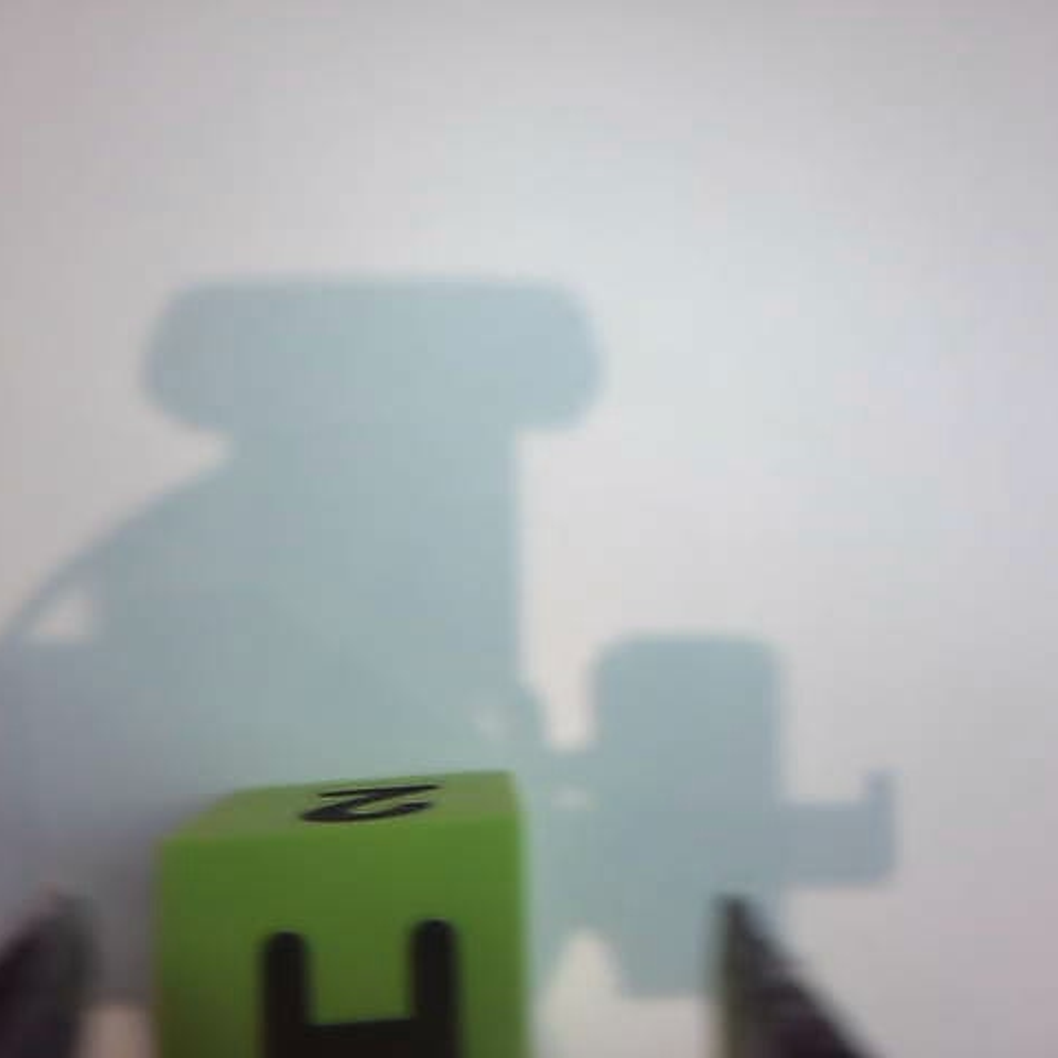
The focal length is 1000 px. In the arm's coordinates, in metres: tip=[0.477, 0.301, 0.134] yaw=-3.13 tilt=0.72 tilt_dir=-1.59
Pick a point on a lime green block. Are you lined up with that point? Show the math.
Lime green block: at (344, 865)
Spot straight below the gripper: (422, 851)
Gap right in the picture ≈ -0.011 m
Gap up in the picture ≈ -0.002 m
Picture right, in the arm's axes = (cos(yaw), sin(yaw)) = (cos(-3.13), sin(-3.13)) = (-1.000, -0.012)
Picture up, in the arm's axes = (-sin(yaw), cos(yaw)) = (0.012, -1.000)
Move = gap right × picture right + gap up × picture up = -0.011 × (-1.000, -0.012) + (-0.002) × (0.012, -1.000) = (0.011, 0.002) m
Target = tip + move = (0.477, 0.301) + (0.011, 0.002) = (0.488, 0.303) m
Length of the move = √(0.011² + 0.002²) = 0.011 m
Lined up (within 0.02 m)? 0.011 < 0.02, so yes
